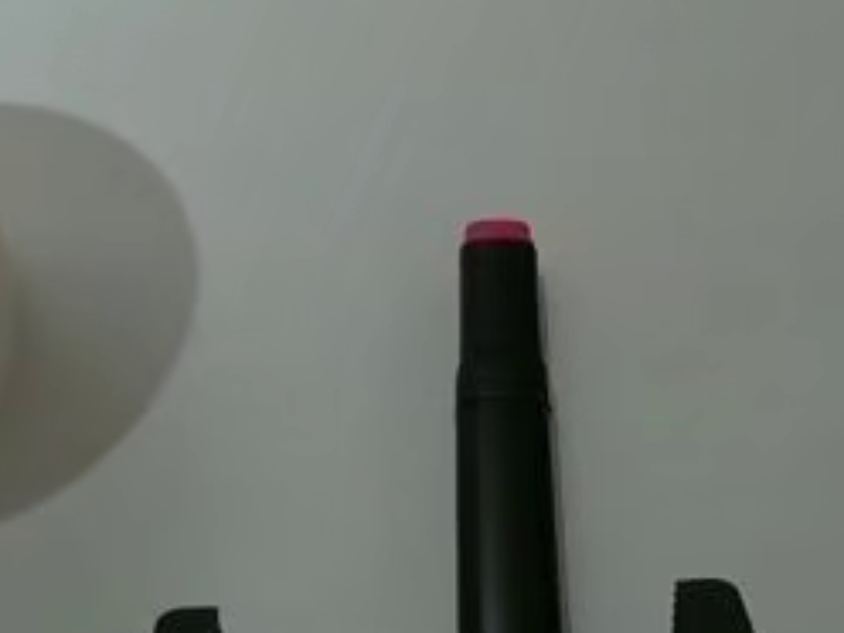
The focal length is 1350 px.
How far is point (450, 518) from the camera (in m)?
0.232
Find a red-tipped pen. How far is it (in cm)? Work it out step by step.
Location: (512, 491)
Endpoints: (459, 569), (561, 565)
Apparent size = sqrt((561 - 459)**2 + (569 - 565)**2) = 102 px
Real size ~ 1.6 cm
Distance from the camera = focal length * real size / apparent size = 1350 * 1.6 / 102 = 21.2 cm
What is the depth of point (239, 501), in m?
0.235
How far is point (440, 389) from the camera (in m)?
0.246
